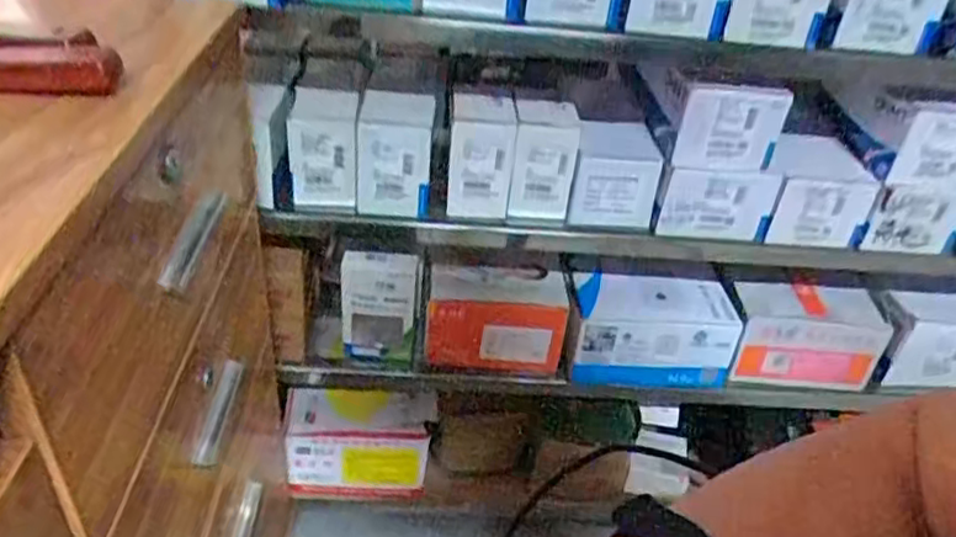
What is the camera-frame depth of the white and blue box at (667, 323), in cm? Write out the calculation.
Edge pixels: (578, 327), (740, 336)
Actual size across the view ≈ 19.8 cm
Size in the image = √((740 − 578)² + (336 − 327)²) = 162 px
Focal length ≈ 750 px
Distance = focal length × actual size ÷ size in the image = 750 × 19.8 ÷ 162 = 91.7 cm
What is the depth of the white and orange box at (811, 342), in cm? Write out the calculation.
Edge pixels: (744, 326), (892, 336)
Actual size across the view ≈ 18.4 cm
Size in the image = √((892 − 744)² + (336 − 326)²) = 148 px
Distance = focal length × actual size ÷ size in the image = 750 × 18.4 ÷ 148 = 93.2 cm
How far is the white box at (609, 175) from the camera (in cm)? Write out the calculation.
Edge pixels: (615, 122), (615, 228)
Actual size across the view ≈ 11.3 cm
Size in the image = 228 − 122 = 106 px
Distance = focal length × actual size ÷ size in the image = 750 × 11.3 ÷ 106 = 80.0 cm
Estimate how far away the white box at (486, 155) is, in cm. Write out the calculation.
Edge pixels: (486, 93), (476, 219)
Actual size across the view ≈ 13.0 cm
Size in the image = √((486 − 476)² + (219 − 93)²) = 126 px
Distance = focal length × actual size ÷ size in the image = 750 × 13.0 ÷ 126 = 77.4 cm
